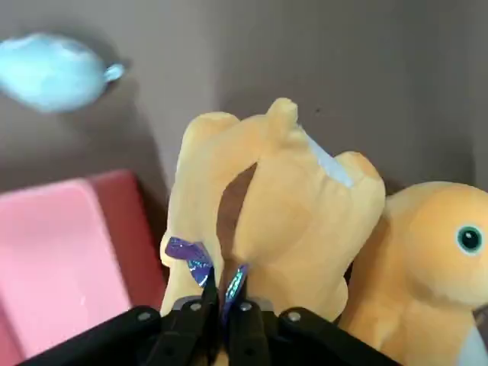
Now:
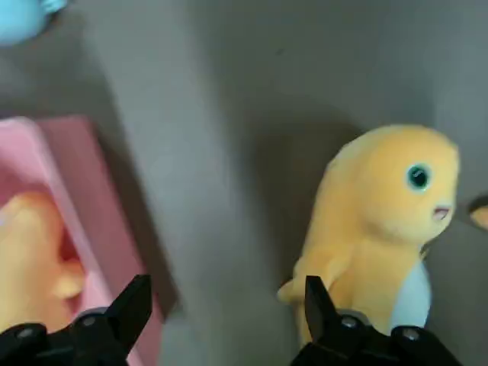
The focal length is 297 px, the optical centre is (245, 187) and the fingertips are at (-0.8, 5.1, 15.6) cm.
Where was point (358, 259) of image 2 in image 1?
[407, 323]
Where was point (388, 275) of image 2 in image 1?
[441, 343]
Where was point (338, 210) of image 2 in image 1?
[383, 269]
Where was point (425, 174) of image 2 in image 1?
[478, 235]
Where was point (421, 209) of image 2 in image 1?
[474, 272]
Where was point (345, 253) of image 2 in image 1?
[393, 316]
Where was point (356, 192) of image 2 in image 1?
[403, 251]
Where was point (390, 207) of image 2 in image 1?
[440, 269]
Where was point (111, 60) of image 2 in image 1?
[158, 119]
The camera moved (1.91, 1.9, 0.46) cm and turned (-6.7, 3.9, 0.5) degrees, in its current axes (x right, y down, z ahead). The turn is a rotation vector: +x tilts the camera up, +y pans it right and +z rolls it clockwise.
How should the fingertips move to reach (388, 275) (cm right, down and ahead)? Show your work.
In image 1: (441, 343)
Lens distortion: small
Without the rotation = (441, 343) rotated by (6.7, -3.9, -0.5) degrees = (405, 295)
Shift in y = 295 − 275 = 20 px
Pixels from centre = 295 − 187 = 108 px
Depth = (focal length × move down − pixels from centre × move ahead) / shift = (297 × 1.9 − 108 × 0.46) / 20 = (564.3 − 49.68) / 20 = 514.62 / 20 = 25.7 cm
Right of the camera ≈ 12.5 cm
Down from the camera ≈ 7.7 cm
From the fingertips = (right, down, depth) − fingertips = (12.5, 7.7, 25.7) − (-0.8, 5.1, 15.6) = (13.3, 2.6, 10.1) cm
Is that point where the fingertips would close? no
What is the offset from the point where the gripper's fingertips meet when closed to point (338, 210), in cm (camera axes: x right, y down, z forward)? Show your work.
In image 1: (383, 269)
Lens distortion: small
Without the rotation = (383, 269) rotated by (6.7, -3.9, -0.5) degrees = (357, 230)
Shift in y = 230 − 210 = 20 px
Pixels from centre = 230 − 187 = 43 px
Depth = (focal length × move down − pixels from centre × move ahead) / shift = (297 × 1.9 − 43 × 0.46) / 20 = (564.3 − 19.78) / 20 = 544.52 / 20 = 27.2 cm
Right of the camera = (x − centre x) × depth / focal length = (338 − 245) × 27.2 / 297 = 8.5 cm
Down from the camera = (y − centre y) × depth / focal length = (210 − 187) × 27.2 / 297 = 2.1 cm
From the fingertips = (right, down, depth) − fingertips = (8.5, 2.1, 27.2) − (-0.8, 5.1, 15.6) = (9.3, -3.0, 11.6) cm
Is that point where the fingertips would close? no
